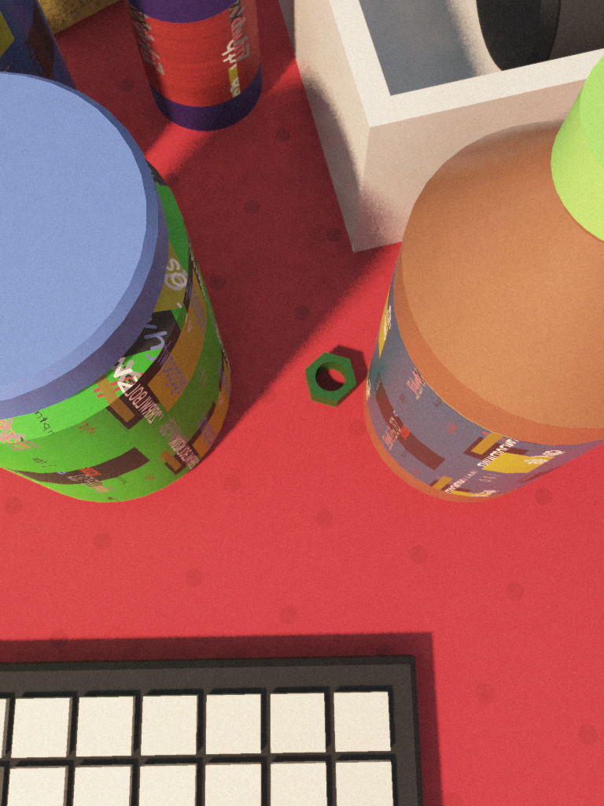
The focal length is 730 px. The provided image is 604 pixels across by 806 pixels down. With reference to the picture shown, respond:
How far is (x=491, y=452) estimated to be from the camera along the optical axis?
0.570 ft

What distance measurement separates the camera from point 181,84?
0.863 feet

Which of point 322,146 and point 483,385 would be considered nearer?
point 483,385

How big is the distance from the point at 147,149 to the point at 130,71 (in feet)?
0.122

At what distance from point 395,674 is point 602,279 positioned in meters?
0.145

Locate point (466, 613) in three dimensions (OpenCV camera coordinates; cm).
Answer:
(5.4, 6.9, 23.9)

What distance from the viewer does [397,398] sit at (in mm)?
191

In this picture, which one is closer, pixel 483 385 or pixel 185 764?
pixel 483 385

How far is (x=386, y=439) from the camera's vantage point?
0.230 meters

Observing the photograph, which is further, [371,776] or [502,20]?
[502,20]

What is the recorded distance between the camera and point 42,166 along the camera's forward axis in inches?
5.86

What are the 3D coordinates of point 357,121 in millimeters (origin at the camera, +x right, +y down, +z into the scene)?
(16, -83, 215)

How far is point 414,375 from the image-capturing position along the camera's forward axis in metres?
0.167

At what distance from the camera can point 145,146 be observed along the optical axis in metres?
0.287

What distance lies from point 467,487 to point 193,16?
171 mm

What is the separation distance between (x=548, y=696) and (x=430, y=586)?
4.9 centimetres

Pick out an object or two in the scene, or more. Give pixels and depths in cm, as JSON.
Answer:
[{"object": "nut", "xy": [333, 364], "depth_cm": 25.6}]

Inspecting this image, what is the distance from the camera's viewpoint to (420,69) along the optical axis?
29.1 cm
